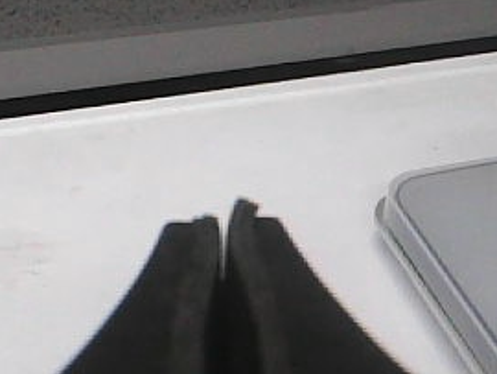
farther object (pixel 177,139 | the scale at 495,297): pixel 177,139
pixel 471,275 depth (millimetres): 419
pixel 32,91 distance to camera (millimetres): 571
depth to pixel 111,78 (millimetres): 583
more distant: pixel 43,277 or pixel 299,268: pixel 43,277
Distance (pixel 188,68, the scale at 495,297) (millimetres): 269
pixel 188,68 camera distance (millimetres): 596
